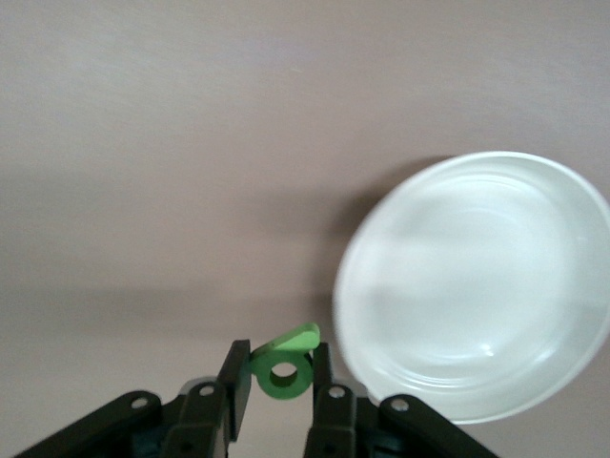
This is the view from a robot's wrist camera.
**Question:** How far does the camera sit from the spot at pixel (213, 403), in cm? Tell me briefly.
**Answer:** The camera is 11.2 cm from the spot at pixel (213, 403).

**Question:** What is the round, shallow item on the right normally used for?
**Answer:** It is normally used for serving or holding food.

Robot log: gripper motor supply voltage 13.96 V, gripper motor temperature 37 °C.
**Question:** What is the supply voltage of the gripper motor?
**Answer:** The gripper motor's supply voltage is 13.96 V.

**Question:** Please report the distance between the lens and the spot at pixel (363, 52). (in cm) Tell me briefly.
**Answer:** About 22.6 cm.

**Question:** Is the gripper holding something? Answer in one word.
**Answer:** Yes

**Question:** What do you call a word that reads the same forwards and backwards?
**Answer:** A word that reads the same forwards and backwards is called a palindrome.

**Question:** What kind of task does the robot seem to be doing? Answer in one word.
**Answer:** Placing

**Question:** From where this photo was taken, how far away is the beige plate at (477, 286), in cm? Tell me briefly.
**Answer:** Roughly 26.7 cm.

